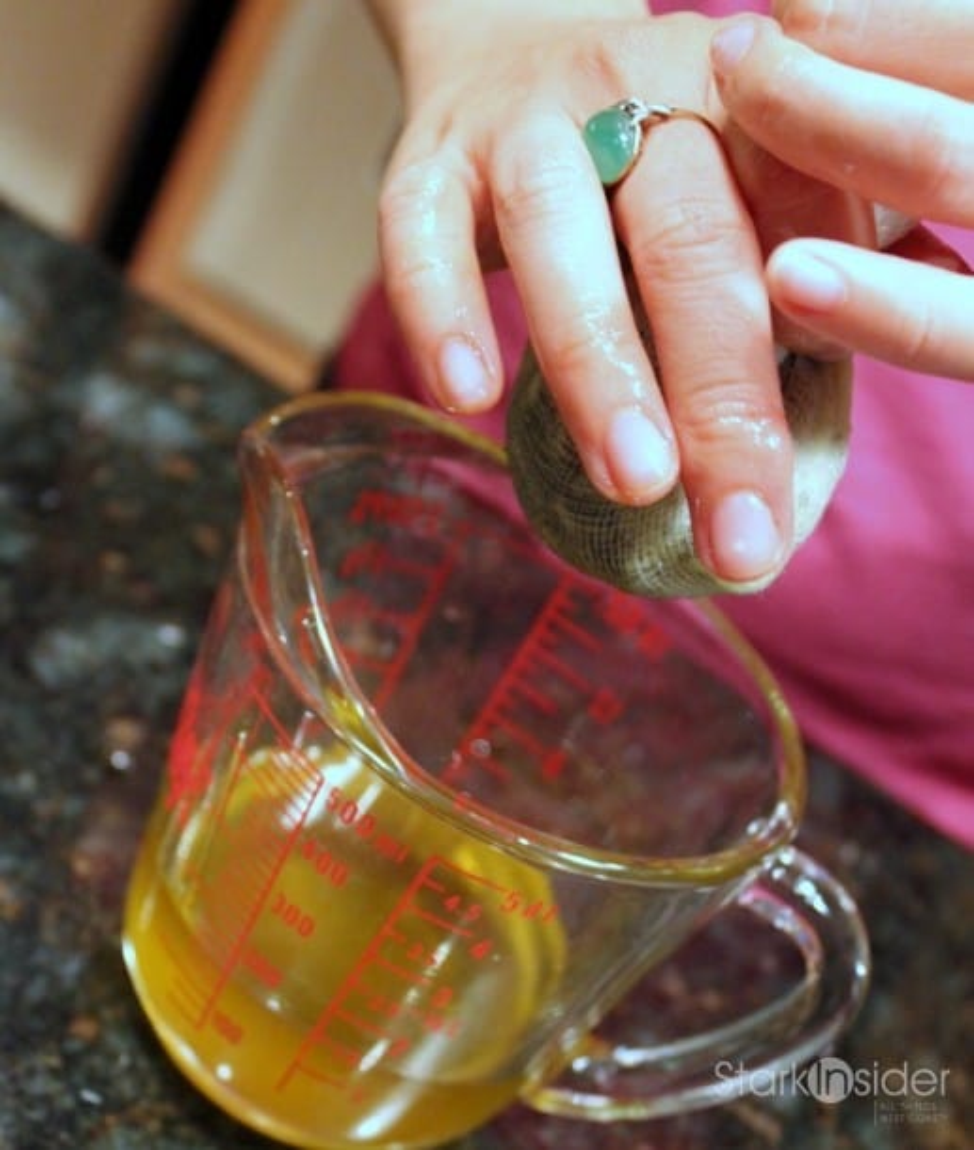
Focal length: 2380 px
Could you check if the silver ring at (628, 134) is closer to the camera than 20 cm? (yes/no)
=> no
